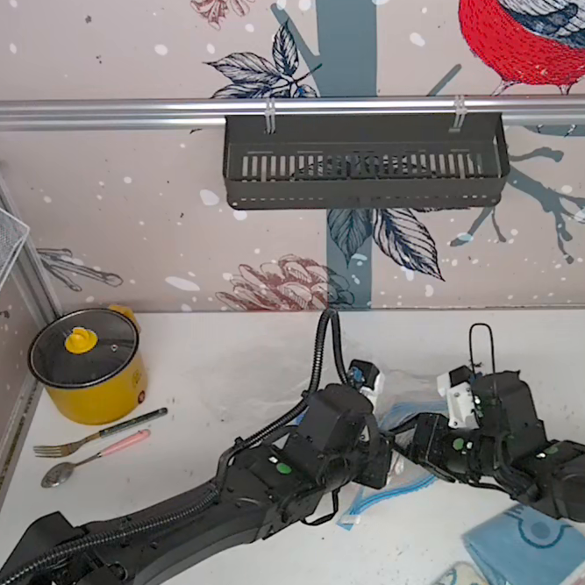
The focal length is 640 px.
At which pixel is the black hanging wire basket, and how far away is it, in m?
(267, 167), 0.948 m
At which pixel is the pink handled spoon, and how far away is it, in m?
(61, 471), 1.015 m
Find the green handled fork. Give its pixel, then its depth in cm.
(44, 452), 102.9 cm
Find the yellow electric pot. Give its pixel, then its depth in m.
(89, 363), 1.000 m
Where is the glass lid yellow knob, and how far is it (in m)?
(87, 346), 1.004 m
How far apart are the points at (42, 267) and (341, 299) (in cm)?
56.7
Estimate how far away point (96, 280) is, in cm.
122.5
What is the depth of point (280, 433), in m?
0.679
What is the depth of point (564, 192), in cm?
109.3
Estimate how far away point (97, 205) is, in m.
1.089
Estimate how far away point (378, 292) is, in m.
1.244
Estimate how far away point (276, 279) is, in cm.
122.6
